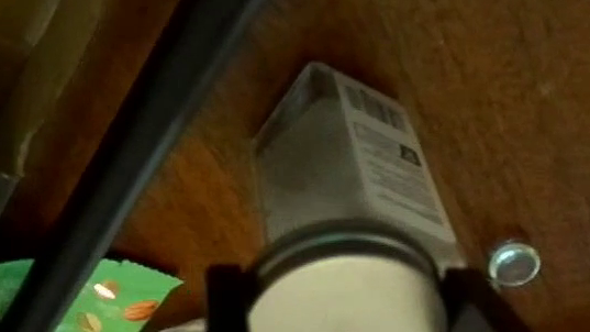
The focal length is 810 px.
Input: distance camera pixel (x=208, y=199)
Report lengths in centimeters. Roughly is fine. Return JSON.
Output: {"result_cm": 30}
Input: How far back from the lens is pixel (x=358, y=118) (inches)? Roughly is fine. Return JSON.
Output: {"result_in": 9}
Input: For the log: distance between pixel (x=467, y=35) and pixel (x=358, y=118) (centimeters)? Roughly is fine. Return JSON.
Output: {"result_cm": 6}
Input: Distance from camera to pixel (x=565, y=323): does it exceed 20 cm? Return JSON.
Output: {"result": true}
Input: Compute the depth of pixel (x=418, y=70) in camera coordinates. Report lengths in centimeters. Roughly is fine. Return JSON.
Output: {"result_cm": 28}
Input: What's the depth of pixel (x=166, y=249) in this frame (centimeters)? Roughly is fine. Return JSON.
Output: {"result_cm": 31}
